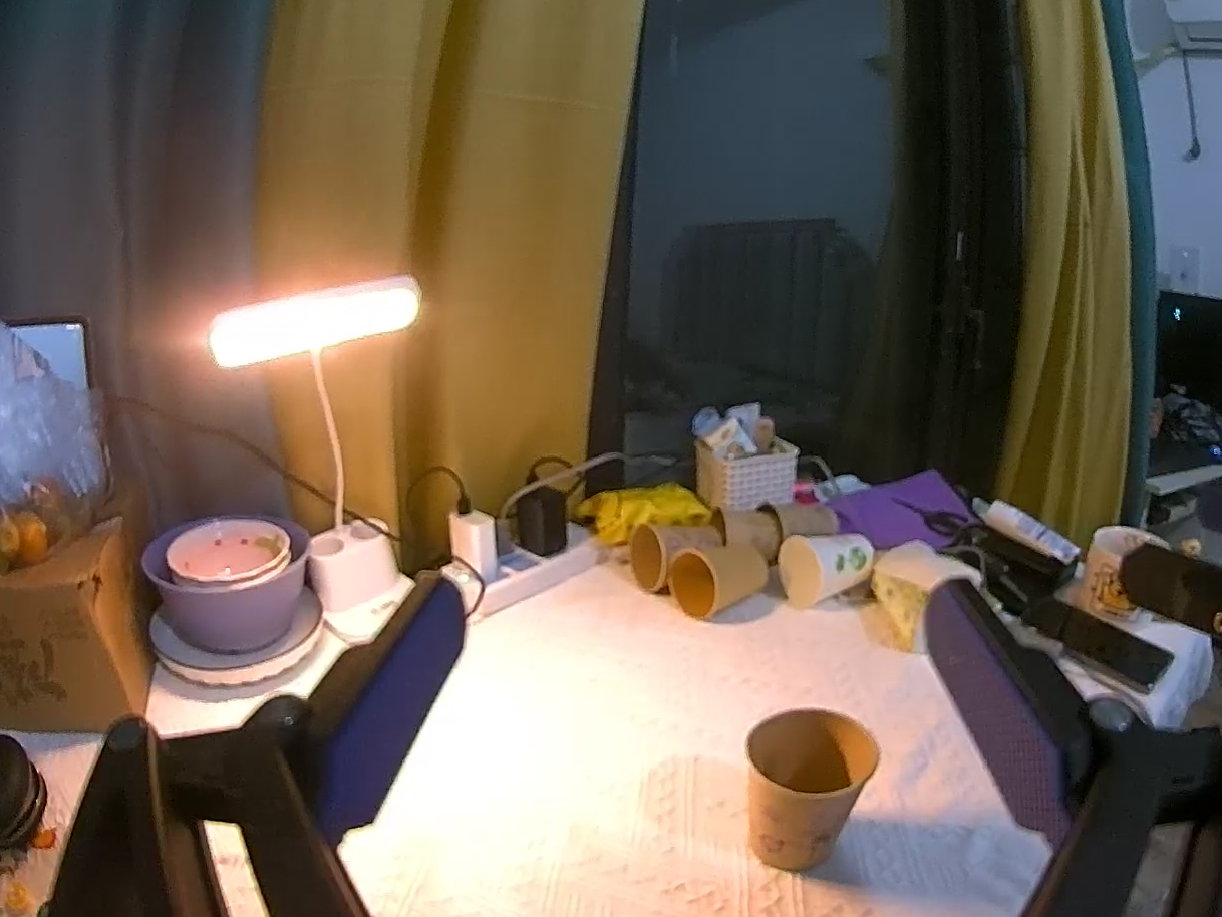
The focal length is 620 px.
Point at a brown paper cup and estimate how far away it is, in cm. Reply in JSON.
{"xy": [714, 578], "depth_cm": 54.5}
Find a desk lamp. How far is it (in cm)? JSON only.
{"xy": [357, 583], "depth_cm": 50.0}
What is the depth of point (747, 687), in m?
0.463
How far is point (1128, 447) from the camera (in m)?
1.036
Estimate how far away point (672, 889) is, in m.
0.268
